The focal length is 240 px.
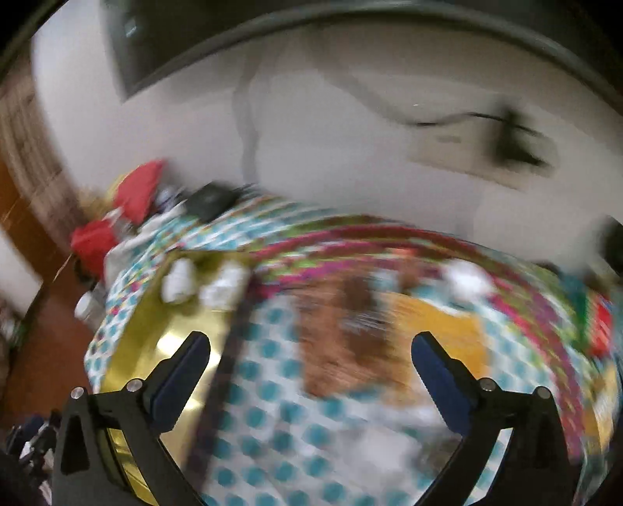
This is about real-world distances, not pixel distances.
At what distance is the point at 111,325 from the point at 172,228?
0.238 meters

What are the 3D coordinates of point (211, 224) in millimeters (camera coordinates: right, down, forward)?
(-193, -78, 437)

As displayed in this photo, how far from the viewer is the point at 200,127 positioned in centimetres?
40.7

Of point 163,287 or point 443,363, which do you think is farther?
point 163,287

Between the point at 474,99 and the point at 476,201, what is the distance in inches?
6.05

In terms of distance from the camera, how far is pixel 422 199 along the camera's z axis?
1.098 ft

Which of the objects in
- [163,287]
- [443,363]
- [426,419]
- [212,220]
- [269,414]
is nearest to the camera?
[443,363]

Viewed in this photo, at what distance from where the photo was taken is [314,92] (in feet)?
0.919

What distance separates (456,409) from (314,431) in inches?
7.50

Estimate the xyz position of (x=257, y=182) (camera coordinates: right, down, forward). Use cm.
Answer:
(-11.0, -16.9, 46.6)

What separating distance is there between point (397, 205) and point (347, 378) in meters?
0.277

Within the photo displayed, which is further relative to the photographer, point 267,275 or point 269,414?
point 267,275

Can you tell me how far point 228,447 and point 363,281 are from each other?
9.40 inches

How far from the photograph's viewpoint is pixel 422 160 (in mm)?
288

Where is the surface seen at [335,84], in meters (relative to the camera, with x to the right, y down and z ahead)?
(0.033, -0.245, 0.259)

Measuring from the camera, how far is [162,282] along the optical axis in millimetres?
308

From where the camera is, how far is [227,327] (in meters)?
0.231

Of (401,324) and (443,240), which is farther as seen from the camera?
(443,240)

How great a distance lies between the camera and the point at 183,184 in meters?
0.575

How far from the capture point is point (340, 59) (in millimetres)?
226

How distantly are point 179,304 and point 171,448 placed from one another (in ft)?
0.674

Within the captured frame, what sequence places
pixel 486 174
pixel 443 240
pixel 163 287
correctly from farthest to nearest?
1. pixel 443 240
2. pixel 163 287
3. pixel 486 174

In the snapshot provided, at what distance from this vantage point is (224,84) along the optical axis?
31.3 centimetres
